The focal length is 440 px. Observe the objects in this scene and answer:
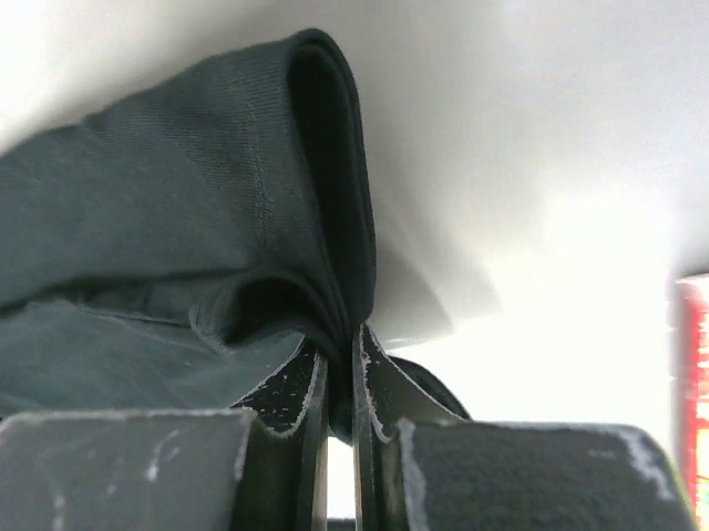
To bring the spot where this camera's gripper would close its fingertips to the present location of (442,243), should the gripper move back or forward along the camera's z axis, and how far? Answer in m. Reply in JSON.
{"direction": "forward", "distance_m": 0.027}

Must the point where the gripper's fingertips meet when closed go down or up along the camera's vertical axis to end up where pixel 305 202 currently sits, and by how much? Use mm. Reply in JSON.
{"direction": "up", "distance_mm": 42}

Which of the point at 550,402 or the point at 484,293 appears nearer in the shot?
the point at 484,293

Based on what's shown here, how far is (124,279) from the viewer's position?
0.215 m

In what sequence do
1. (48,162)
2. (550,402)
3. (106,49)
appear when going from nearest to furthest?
(106,49) → (48,162) → (550,402)

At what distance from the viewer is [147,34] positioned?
15.0 centimetres

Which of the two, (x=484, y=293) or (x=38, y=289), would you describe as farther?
(x=38, y=289)

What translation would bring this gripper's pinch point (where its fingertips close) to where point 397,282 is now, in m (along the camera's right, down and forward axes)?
(0.023, -0.014, 0.044)

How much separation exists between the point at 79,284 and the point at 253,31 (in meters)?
0.166

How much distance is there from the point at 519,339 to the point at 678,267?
6.8cm

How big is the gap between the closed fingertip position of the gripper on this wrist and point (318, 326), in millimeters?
19

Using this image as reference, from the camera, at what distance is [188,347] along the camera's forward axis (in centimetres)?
22.3

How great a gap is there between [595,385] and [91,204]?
0.249 meters

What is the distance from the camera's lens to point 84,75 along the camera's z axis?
0.165 metres

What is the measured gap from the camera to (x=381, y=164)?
0.160 meters

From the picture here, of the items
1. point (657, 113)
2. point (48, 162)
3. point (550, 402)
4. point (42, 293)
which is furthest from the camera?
point (42, 293)

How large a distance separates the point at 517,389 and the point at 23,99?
259mm

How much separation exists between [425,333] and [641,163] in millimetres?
112

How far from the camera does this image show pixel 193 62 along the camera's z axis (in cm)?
15.3

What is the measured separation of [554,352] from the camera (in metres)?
0.198

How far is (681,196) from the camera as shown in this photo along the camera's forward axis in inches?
5.65

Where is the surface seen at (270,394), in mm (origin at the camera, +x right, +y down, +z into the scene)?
(-16, 24, 84)

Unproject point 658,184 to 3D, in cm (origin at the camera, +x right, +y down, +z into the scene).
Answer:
(10.1, -2.8, 14.3)

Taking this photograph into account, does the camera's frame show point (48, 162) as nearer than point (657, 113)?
No

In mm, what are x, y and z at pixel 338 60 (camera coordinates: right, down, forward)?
(-5, -64, 132)

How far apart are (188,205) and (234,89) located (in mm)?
58

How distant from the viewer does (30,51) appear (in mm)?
164
